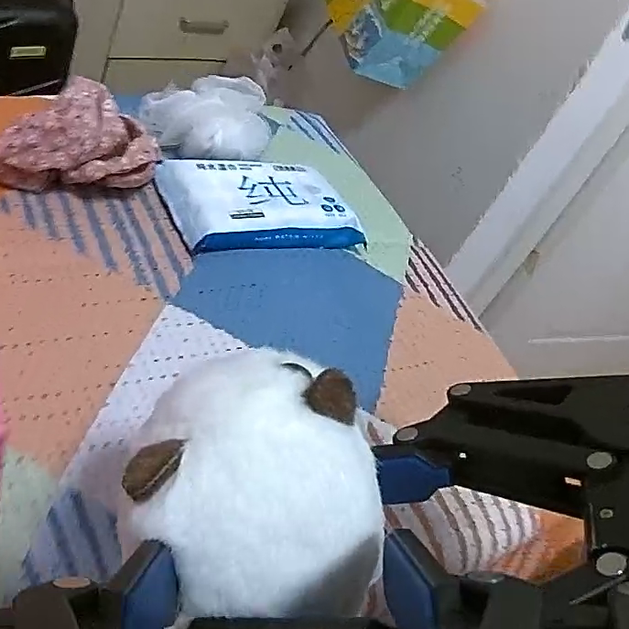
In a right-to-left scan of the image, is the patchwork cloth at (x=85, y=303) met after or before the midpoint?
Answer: After.
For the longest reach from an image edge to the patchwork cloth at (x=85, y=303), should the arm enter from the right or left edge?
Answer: Right.
